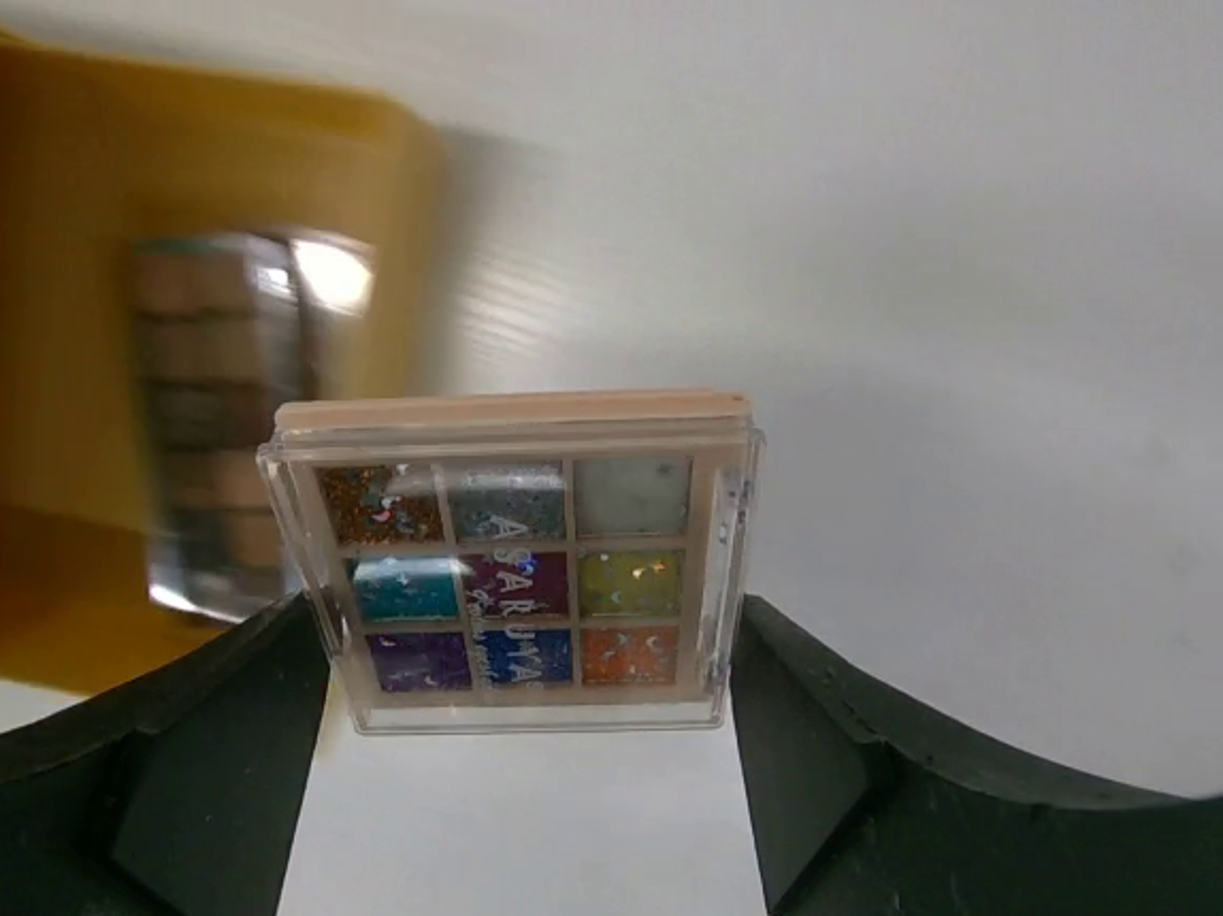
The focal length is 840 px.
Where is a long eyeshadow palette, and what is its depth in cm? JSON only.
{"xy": [520, 563], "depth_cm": 12.8}
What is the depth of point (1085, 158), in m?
0.247
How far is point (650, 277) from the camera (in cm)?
26.6
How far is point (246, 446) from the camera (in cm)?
28.9
